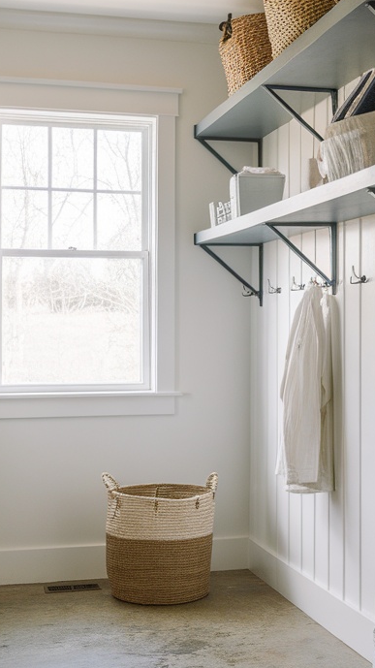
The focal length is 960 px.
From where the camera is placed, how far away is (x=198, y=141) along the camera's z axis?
4447 millimetres

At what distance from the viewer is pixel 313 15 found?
9.85ft

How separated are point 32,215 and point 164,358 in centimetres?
88

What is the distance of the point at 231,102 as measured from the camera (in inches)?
149

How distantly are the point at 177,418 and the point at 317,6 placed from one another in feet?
6.88

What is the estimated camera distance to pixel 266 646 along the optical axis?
11.0 feet

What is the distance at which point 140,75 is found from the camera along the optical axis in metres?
4.43

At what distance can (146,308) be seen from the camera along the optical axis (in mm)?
4490

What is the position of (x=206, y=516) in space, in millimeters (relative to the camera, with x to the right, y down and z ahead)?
(81, 756, 3978)

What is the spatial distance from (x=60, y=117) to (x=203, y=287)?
3.32 ft

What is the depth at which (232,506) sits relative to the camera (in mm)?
4519

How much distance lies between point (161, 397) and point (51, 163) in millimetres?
1179

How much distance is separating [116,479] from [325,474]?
4.20 ft

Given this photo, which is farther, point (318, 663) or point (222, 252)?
point (222, 252)

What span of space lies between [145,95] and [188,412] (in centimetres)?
148

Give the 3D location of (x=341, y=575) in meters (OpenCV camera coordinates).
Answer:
(0.55, 0.86, 3.41)

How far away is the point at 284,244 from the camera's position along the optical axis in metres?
4.03

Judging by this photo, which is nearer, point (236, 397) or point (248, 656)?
point (248, 656)

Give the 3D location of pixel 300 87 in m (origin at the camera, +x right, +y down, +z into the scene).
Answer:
(0.41, -0.89, 3.45)

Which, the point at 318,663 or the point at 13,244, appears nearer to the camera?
the point at 318,663

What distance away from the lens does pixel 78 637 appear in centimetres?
349
